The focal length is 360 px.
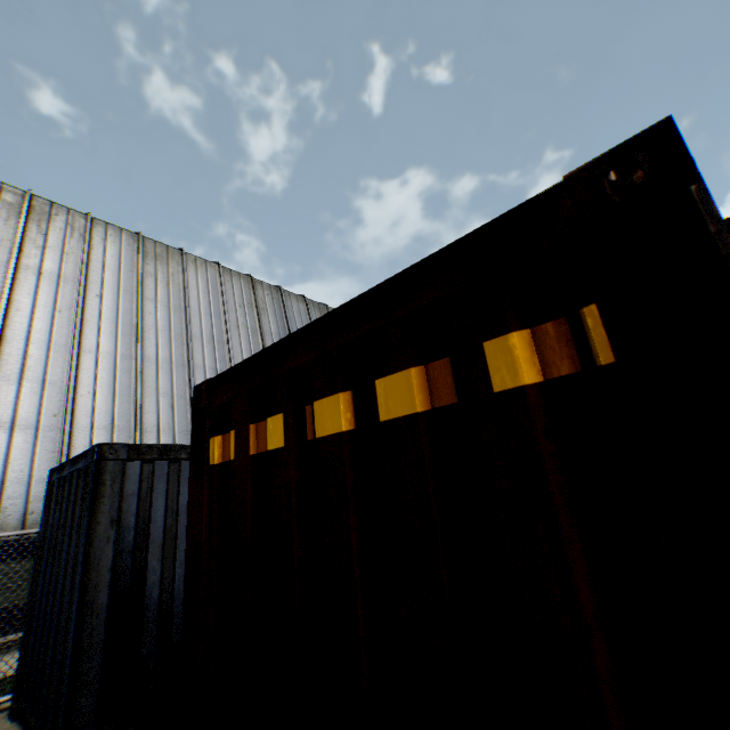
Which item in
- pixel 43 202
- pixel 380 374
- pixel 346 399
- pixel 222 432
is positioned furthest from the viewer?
pixel 43 202

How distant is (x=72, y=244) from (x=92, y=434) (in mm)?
6000

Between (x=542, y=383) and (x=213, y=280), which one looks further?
(x=213, y=280)

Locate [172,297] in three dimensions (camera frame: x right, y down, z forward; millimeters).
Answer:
(-6520, -2302, 12383)

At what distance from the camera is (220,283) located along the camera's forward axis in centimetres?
1430

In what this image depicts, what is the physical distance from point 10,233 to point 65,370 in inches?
167

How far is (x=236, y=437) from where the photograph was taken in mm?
2012

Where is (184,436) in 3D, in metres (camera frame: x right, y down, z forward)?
(-5.07, 2.00, 10.24)

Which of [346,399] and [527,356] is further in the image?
[346,399]

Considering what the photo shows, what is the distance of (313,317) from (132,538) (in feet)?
46.7

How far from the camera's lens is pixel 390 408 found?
4.33 ft

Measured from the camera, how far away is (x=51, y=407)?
841cm

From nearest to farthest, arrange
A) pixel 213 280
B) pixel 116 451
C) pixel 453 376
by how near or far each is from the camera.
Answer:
pixel 453 376 < pixel 116 451 < pixel 213 280

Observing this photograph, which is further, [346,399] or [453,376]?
[346,399]

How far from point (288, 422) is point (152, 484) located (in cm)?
354

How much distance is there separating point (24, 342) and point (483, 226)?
11.3 metres

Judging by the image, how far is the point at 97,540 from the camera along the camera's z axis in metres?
3.73

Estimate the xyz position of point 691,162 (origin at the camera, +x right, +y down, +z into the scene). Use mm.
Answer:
(748, -463, 835)

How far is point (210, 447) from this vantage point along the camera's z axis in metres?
2.20

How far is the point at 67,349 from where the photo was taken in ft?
30.4

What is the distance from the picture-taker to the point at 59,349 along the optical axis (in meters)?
9.13

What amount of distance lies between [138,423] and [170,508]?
6184 mm

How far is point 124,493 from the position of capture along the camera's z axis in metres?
4.06
